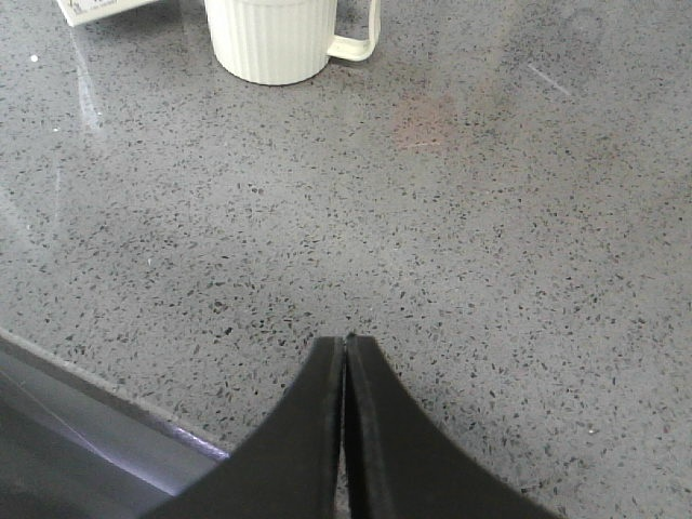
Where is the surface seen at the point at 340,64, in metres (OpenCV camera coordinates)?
(-0.002, -0.116, 0.340)

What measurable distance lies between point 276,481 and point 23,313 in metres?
0.212

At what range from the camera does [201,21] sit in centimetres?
35.0

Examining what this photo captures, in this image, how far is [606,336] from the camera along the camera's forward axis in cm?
24.5

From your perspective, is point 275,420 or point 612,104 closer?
point 275,420

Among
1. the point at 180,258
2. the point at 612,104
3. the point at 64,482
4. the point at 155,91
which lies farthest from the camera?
the point at 612,104

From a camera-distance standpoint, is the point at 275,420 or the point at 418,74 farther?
the point at 418,74

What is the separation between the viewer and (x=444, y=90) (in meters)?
0.336

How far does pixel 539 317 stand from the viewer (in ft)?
0.814

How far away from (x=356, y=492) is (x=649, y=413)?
0.193 m

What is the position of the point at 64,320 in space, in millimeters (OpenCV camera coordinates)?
(-119, 32, 231)

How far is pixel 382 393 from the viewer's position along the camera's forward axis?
88mm

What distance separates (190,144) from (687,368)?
26.7 centimetres

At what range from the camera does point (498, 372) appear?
9.08 inches

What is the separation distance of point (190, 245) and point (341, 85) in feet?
0.468

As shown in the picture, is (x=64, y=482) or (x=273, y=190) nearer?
(x=64, y=482)

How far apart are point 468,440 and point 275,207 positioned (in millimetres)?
143

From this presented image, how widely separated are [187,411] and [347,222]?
11.7cm

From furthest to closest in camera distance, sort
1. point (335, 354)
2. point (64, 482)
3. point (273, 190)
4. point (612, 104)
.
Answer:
point (612, 104) > point (273, 190) > point (64, 482) > point (335, 354)

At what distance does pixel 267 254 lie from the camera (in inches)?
10.10

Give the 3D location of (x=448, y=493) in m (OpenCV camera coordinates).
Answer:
(0.012, 0.028, 0.061)

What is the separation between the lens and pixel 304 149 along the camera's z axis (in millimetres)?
298

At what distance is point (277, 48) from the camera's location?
0.302 m
